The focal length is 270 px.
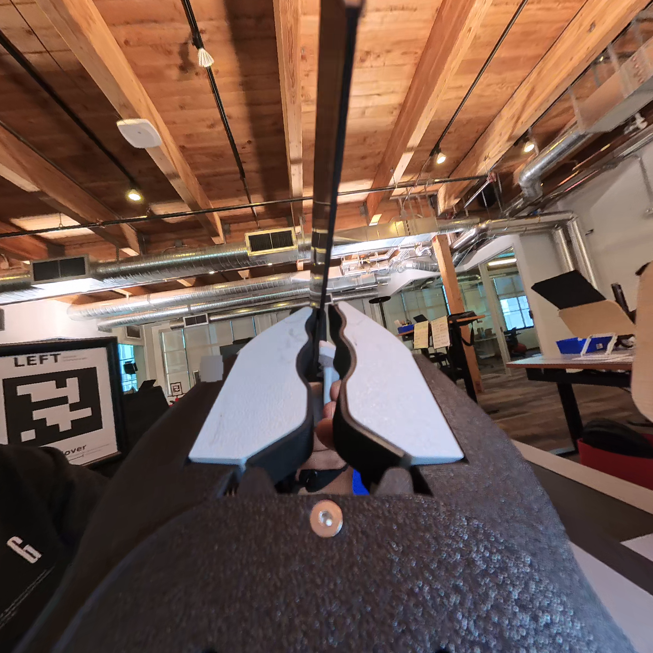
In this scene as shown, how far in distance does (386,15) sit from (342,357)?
310.5 centimetres

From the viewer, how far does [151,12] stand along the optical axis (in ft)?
5.942

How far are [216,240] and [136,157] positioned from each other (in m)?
1.396

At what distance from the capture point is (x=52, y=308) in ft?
14.853

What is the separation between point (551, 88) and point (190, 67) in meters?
3.223

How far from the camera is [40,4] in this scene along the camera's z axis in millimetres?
1473

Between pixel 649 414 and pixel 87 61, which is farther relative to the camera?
pixel 87 61

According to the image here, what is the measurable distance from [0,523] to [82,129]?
3512mm

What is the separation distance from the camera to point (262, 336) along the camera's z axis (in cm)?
10.4

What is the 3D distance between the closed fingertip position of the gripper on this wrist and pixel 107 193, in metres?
4.355

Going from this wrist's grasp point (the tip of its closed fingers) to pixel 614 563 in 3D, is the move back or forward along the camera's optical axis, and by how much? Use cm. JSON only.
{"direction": "forward", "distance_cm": 18.2}

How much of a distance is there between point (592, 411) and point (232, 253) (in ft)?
14.930

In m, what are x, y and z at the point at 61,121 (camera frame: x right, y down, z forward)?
(-2.297, -1.781, 2.377)

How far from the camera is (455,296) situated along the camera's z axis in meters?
4.617

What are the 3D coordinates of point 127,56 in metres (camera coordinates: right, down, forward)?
(-1.470, -1.990, 2.023)

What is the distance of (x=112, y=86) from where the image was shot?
1.894 m

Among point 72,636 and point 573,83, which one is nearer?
point 72,636

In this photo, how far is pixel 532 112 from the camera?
278.8 centimetres

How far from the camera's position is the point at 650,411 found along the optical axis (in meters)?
0.347

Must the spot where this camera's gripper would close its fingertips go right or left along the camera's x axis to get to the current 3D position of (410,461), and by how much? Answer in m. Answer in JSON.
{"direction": "right", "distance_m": 0.020}

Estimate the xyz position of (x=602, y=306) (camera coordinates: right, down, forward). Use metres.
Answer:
(1.612, -0.116, 1.600)

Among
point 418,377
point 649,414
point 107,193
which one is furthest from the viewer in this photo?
point 107,193

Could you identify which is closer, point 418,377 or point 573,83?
point 418,377

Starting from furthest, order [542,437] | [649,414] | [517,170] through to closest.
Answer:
[517,170] → [542,437] → [649,414]

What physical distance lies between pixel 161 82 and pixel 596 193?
18.307 ft

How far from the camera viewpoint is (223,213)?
403.4cm

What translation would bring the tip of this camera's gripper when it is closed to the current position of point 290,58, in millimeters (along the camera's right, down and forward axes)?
(-247, -1843, 1750)
